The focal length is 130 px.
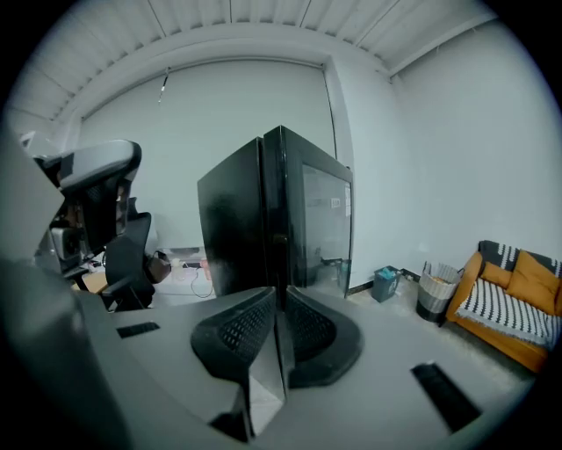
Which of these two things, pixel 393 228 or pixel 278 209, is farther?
pixel 393 228

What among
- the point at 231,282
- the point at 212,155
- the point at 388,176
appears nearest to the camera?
the point at 231,282

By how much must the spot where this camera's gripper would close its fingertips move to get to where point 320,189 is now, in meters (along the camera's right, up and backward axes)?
(0.068, 0.106, -0.098)

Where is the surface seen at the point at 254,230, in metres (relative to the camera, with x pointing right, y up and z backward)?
(-0.042, -0.012, -0.202)

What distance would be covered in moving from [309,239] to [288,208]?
0.181 ft

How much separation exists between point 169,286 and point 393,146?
2.53 m

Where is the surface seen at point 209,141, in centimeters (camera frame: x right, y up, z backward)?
(-61.4, 68.7, -94.6)

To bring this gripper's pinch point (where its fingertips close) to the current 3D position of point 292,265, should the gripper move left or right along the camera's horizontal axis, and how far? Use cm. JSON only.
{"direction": "right", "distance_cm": 2.2}

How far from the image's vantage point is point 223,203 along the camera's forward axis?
0.27 meters

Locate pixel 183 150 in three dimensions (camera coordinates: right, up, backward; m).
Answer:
(-0.843, 0.622, -0.912)

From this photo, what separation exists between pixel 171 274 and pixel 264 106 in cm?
168.8

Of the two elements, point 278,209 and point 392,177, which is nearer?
point 278,209

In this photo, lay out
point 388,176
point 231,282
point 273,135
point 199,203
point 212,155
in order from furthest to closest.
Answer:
point 388,176 → point 212,155 → point 199,203 → point 231,282 → point 273,135

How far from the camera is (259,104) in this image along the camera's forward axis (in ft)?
3.19

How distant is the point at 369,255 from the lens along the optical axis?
1.14 m

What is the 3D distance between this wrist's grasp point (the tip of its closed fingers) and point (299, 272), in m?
0.07

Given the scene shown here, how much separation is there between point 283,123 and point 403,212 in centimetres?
157.4

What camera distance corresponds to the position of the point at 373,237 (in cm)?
112.0

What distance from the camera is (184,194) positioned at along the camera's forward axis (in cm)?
97.1

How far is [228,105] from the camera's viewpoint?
92.1 centimetres

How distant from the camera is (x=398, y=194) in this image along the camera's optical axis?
1.14m

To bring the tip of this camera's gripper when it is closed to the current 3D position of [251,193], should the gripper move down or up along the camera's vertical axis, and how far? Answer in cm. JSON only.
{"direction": "up", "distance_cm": 9.7}

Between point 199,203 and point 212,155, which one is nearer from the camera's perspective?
point 199,203

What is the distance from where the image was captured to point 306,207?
6.75 inches

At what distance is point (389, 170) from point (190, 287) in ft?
6.86

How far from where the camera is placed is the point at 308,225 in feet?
0.58

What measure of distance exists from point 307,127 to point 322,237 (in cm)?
128.0
